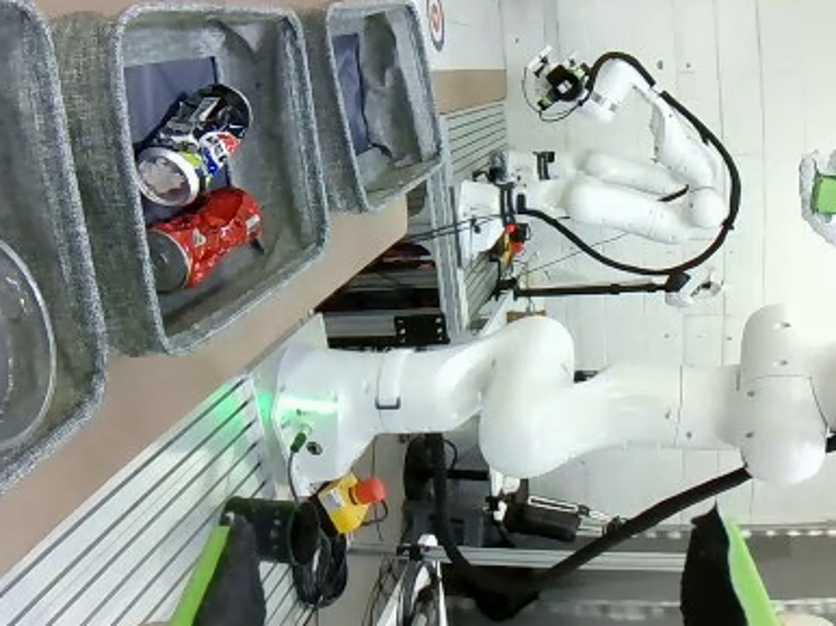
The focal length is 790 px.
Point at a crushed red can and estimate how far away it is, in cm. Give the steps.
Pixel: (196, 237)
Edges: (188, 213), (217, 264)
Apparent size = √((217 − 188)² + (264 − 213)²) = 59 px
Actual size ≈ 4.4 cm
Distance = focal length × actual size / apparent size = 790 × 4.4 / 59 = 58.9 cm
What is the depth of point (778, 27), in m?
3.33
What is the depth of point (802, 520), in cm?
401.2
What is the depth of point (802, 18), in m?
3.27
